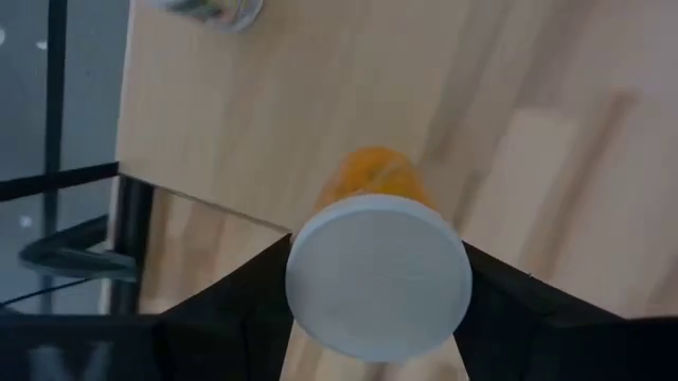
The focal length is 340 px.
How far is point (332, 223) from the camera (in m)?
0.077
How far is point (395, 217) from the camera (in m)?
0.076
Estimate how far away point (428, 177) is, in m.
0.248
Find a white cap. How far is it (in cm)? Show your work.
Location: (377, 280)
Endpoints: (286, 277), (470, 277)
Apparent size = 470 − 286 = 184 px
Physical size ≈ 4.3 cm
Distance from the camera = focal length × physical size ÷ apparent size = 340 × 4.3 ÷ 184 = 7.9 cm
